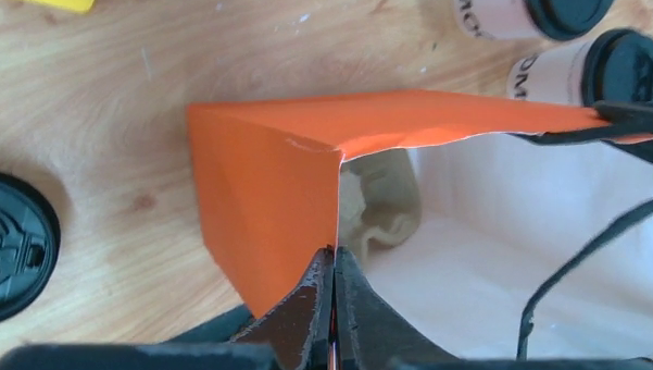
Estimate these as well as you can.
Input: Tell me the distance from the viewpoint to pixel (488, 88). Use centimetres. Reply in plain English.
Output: Seen from the camera, pixel (488, 88) lies at a depth of 48.4 cm.
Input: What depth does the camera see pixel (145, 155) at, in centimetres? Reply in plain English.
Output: In this image, the depth of pixel (145, 155) is roughly 36.5 cm.
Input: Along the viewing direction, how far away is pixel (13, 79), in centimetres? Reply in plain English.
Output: Pixel (13, 79) appears at a camera distance of 32.6 cm.
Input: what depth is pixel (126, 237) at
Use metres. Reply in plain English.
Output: Pixel (126, 237) lies at roughly 0.368 m from the camera.
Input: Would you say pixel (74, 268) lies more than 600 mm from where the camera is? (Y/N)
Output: N
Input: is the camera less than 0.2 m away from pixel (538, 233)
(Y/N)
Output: N
